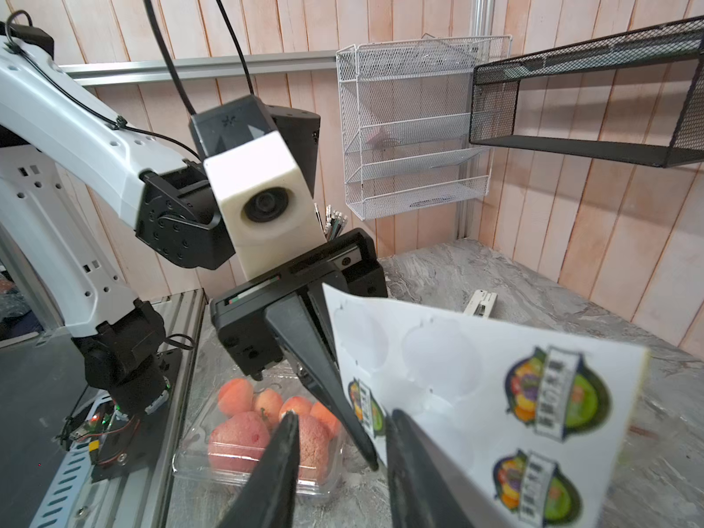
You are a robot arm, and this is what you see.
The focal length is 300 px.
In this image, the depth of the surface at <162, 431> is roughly 38.8 centimeters.
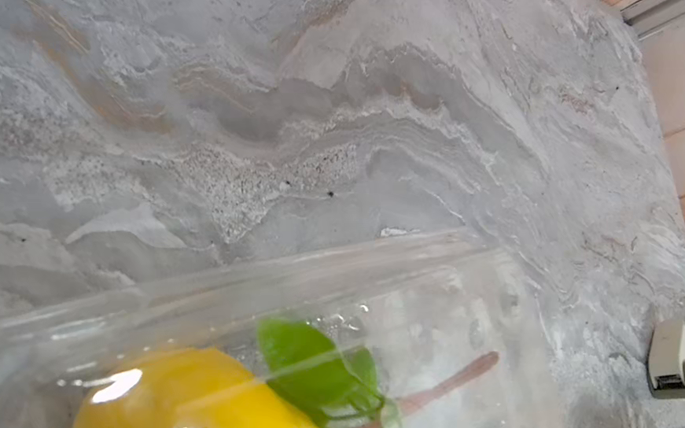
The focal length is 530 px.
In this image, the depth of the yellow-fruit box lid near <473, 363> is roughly 27.1 centimeters.
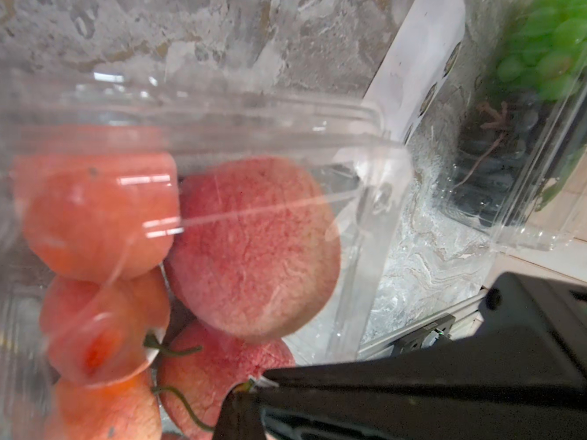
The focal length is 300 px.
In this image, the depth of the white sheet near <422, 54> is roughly 21.6 centimeters.
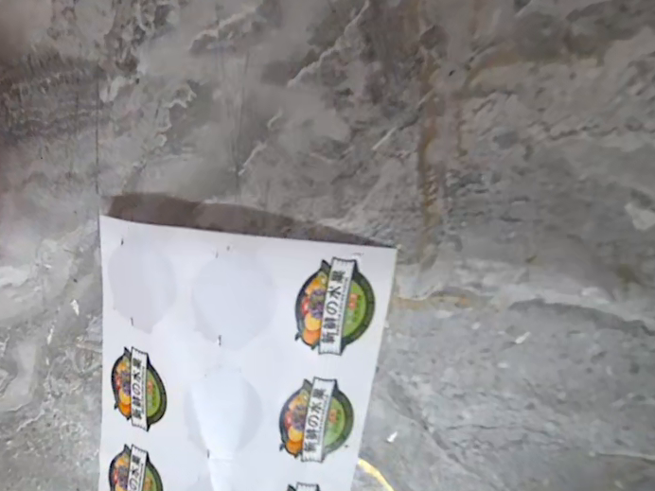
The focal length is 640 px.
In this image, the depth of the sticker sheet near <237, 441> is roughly 16.9 centimeters.
